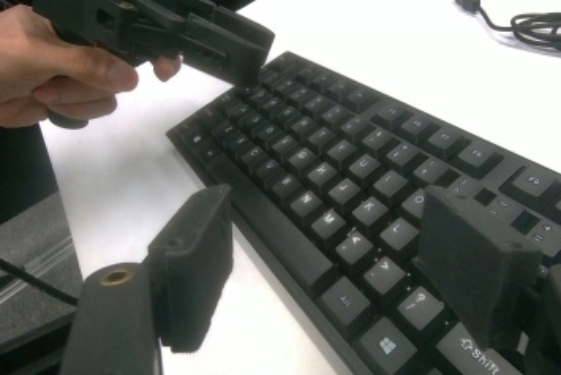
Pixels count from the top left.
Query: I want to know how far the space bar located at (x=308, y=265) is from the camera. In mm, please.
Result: Roughly 161 millimeters.
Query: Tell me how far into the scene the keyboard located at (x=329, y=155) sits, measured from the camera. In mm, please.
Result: Roughly 201 millimeters.
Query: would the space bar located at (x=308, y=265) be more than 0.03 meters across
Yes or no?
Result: No.
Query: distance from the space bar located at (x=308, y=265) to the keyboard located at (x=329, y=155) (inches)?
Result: Roughly 2.7 inches.
